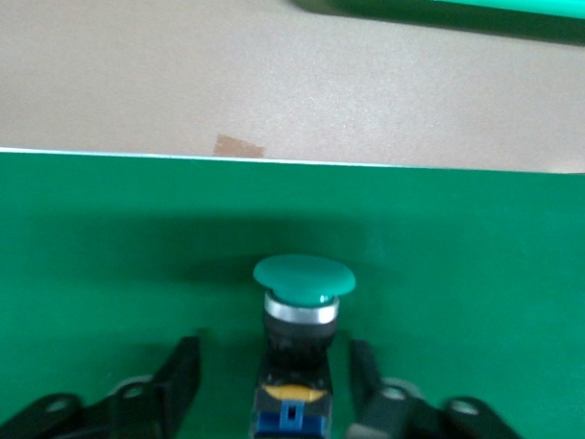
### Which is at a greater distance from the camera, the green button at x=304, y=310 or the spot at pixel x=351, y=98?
the spot at pixel x=351, y=98

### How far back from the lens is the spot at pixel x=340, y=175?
15.2 cm

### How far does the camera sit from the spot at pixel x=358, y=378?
12.9 cm

